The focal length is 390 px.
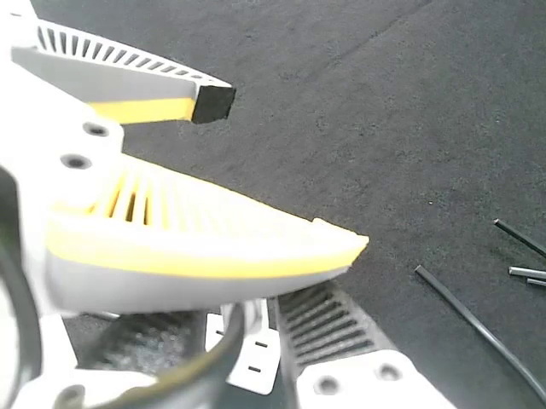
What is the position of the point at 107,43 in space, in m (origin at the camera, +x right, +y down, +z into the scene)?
(-0.052, -0.050, 0.126)

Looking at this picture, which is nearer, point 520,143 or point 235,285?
point 235,285

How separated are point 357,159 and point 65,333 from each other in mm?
212

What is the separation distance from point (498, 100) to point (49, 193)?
12.64 inches

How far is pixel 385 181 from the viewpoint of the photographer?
0.26m

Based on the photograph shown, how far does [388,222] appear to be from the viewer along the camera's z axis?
247 mm

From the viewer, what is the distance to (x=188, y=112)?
0.13 meters

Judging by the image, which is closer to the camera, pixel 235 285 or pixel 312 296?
pixel 235 285

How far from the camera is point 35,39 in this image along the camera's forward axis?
4.12 inches

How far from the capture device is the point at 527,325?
0.691 feet

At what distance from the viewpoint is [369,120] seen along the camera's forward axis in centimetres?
29.2

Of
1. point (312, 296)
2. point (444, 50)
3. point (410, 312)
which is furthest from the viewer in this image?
point (444, 50)

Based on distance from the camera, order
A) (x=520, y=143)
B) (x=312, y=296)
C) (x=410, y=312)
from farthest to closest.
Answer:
(x=520, y=143) → (x=410, y=312) → (x=312, y=296)

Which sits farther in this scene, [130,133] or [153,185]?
[130,133]

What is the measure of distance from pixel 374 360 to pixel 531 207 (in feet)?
0.74

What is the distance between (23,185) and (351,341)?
0.07 m

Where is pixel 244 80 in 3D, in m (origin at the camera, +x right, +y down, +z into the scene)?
(-0.020, -0.098, 0.323)

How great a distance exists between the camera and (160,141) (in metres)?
0.29

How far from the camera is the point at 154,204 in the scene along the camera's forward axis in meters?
0.07

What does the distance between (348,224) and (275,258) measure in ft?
0.59

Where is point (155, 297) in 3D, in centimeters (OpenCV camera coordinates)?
(-2.0, 1.8, 6.9)

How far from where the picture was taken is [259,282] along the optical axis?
7.6 centimetres

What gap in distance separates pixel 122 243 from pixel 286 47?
1.027 feet
